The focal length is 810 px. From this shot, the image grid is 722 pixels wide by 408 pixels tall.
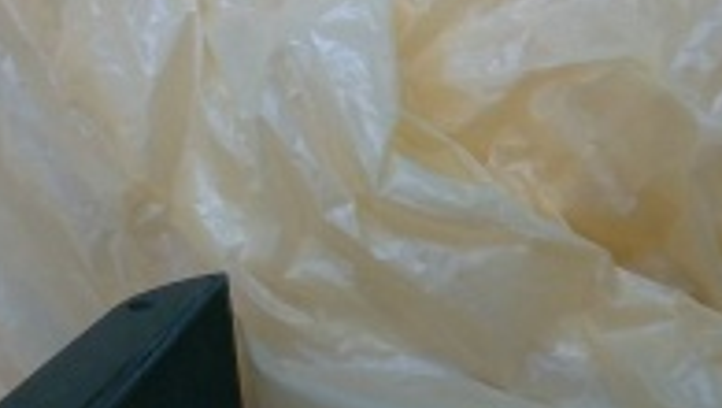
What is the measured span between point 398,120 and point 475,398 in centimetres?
3.4

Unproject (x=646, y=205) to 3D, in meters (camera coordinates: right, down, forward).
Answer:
(0.034, 0.000, 0.092)

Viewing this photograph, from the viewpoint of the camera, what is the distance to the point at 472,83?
3.96 inches

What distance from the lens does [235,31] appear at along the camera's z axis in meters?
0.107

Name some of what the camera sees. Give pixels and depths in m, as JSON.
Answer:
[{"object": "bag", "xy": [557, 265], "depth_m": 0.092}]

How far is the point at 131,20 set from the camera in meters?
0.114

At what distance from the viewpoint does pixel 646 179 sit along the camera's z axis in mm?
91

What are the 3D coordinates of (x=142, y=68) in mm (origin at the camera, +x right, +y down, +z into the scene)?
(-27, -17, 112)

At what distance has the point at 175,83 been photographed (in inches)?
4.32

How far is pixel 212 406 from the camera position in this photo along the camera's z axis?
0.084m

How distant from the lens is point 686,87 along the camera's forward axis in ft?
0.293

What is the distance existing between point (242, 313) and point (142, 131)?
30 millimetres

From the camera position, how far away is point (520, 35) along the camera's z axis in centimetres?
10.0

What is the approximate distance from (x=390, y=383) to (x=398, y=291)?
11mm
